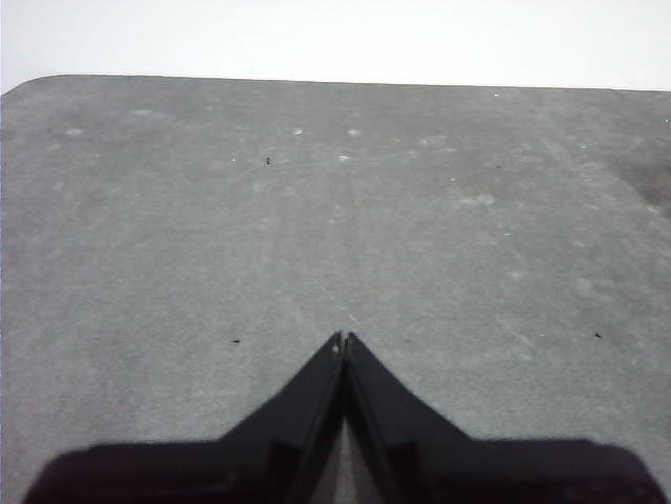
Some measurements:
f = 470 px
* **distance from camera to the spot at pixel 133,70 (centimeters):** 67.5
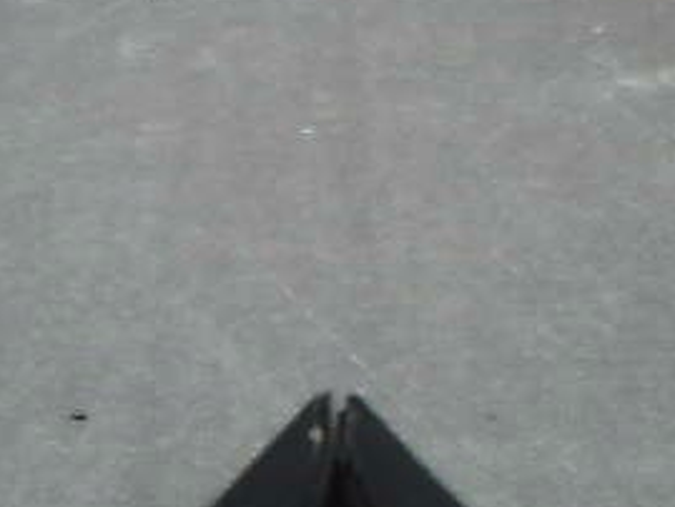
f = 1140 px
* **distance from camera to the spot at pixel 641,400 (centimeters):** 29.0
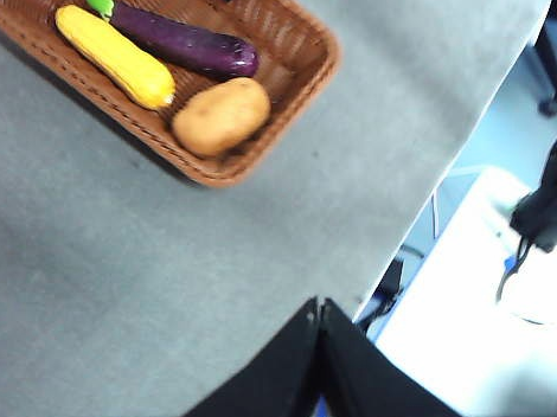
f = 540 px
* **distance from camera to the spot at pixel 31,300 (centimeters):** 45.6
